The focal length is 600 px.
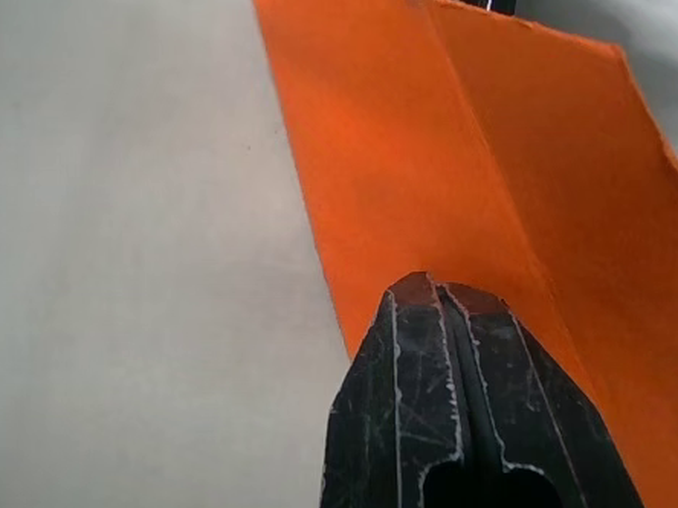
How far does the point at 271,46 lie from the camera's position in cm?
12.0

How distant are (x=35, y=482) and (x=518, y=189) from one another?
91 millimetres

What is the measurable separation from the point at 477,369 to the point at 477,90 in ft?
0.173

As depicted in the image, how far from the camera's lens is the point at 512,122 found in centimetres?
9.8

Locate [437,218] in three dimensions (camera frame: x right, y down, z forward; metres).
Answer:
(0.018, -0.006, 0.106)

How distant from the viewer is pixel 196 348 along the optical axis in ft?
0.360

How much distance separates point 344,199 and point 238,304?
2.8 centimetres

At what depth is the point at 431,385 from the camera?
0.215ft

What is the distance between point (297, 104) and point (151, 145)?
1.18 inches

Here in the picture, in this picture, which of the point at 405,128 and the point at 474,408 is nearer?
the point at 474,408

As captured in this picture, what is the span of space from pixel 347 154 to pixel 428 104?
0.059 ft

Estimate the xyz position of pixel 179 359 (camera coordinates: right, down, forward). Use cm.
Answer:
(-2.8, 1.8, 10.9)

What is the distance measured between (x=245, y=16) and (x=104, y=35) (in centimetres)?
3.0

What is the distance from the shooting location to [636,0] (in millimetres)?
165

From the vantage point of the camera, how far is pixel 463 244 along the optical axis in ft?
0.345

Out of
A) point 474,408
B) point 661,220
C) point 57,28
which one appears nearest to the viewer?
point 474,408

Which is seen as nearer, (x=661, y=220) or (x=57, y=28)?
(x=661, y=220)

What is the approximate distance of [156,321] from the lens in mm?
110

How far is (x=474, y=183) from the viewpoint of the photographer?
102mm

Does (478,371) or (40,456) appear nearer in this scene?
(478,371)

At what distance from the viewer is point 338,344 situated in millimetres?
115

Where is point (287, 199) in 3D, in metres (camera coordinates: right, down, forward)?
(-0.010, -0.011, 0.122)

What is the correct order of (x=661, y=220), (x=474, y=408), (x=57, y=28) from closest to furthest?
(x=474, y=408) < (x=661, y=220) < (x=57, y=28)
